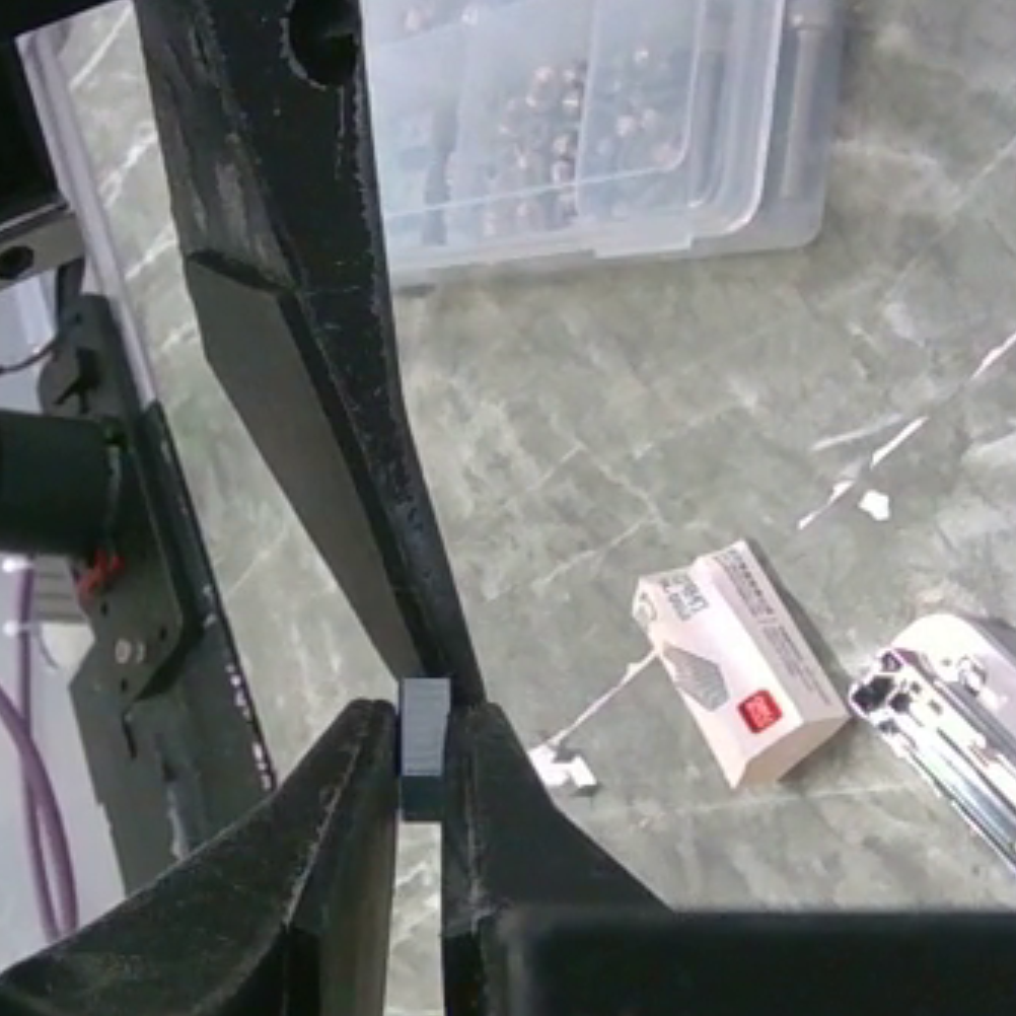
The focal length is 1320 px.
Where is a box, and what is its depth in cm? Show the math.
Location: (707, 606)
Endpoints: (688, 568), (796, 762)
Span in pixels = sqrt((796 - 688)^2 + (762 - 568)^2) = 222 px
Actual span ≈ 5.3 cm
Depth = focal length * actual span / span in pixels = 1320 * 5.3 / 222 = 31.5 cm
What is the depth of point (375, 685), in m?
0.449
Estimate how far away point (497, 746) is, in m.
0.124
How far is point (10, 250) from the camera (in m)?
0.179
